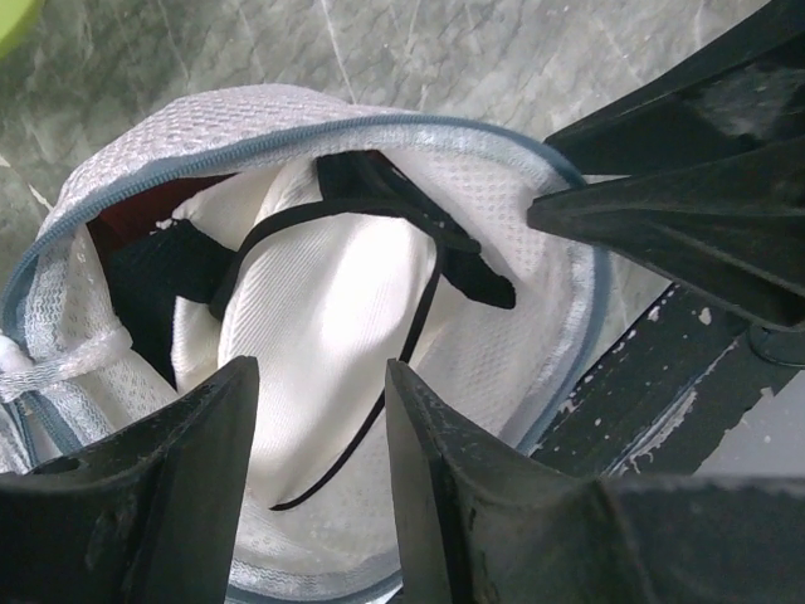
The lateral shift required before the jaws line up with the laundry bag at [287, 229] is 12 mm left.
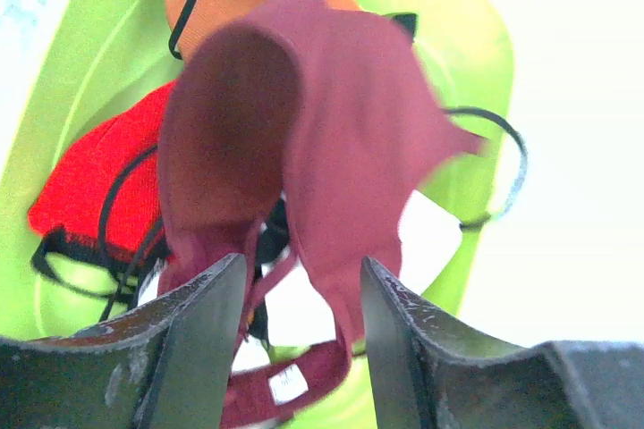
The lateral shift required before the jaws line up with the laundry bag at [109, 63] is 129 mm left.
